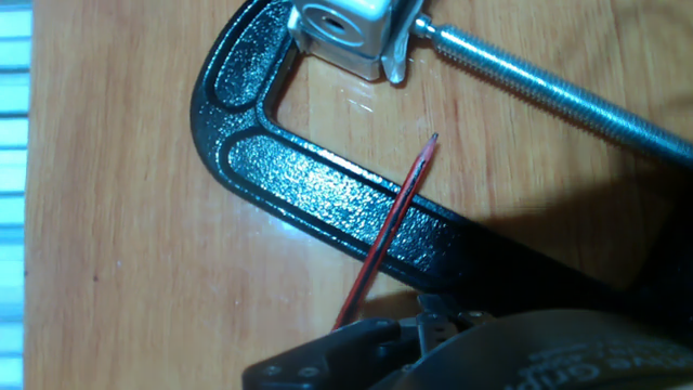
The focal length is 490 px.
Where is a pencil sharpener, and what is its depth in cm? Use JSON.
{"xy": [352, 31], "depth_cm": 21.8}
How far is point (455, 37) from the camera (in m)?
0.254
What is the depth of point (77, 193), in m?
0.282
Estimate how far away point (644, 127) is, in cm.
25.0
